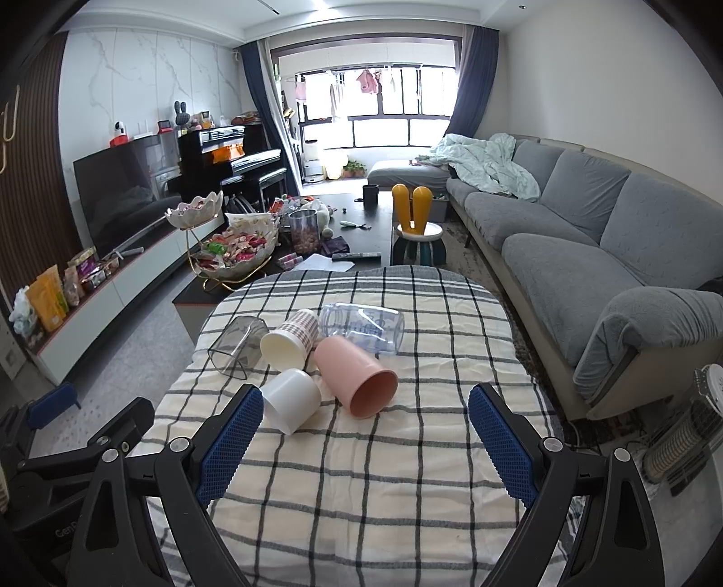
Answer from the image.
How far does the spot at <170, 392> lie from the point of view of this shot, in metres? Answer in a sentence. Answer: The camera is separated from the spot at <170, 392> by 0.363 metres.
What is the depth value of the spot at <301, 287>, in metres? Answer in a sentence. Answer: From the lens, the spot at <301, 287> is about 0.591 metres away.
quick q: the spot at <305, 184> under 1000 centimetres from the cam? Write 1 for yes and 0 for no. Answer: 1
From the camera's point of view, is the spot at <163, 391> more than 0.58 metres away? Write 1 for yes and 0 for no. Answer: 1
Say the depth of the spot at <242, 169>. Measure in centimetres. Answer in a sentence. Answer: The range from the camera to the spot at <242, 169> is 216.3 centimetres.
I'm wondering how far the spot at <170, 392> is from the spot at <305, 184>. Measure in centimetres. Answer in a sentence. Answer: The direct distance between the spot at <305, 184> and the spot at <170, 392> works out to 440.0 centimetres.
